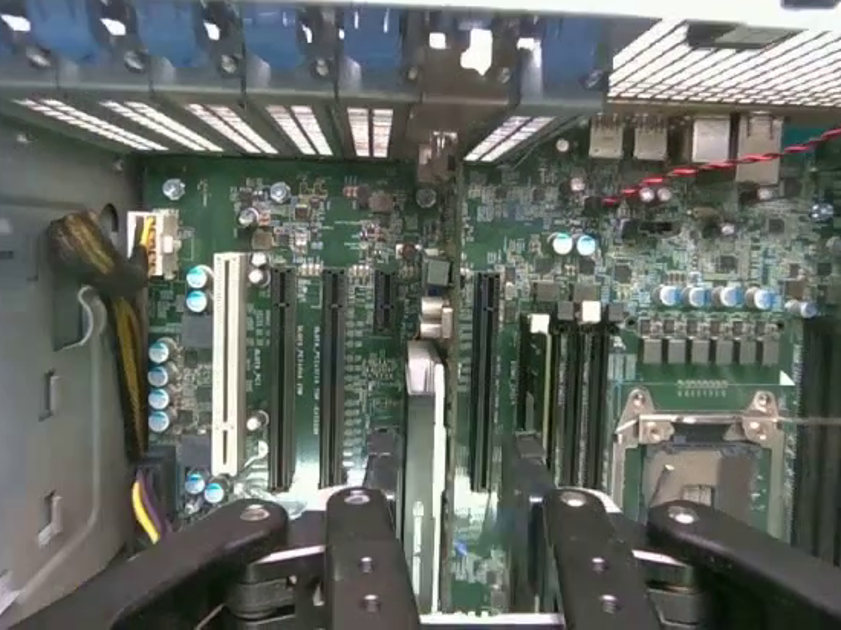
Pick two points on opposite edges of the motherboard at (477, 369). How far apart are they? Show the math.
True span ~ 27.2 cm
Opposite edges: (151, 386), (803, 354)
Span in the image = sqrt((803 - 151)**2 + (386 - 354)**2) = 653 px
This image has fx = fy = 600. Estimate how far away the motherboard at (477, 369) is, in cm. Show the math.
Distance = focal length * true span / span in the image = 600 * 27.2 / 653 = 25.0 cm
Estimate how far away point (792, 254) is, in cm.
25.5
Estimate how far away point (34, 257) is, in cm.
17.3
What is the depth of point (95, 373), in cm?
21.2
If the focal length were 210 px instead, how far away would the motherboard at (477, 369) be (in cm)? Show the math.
Distance = focal length * true span / span in the image = 210 * 27.2 / 653 = 8.7 cm
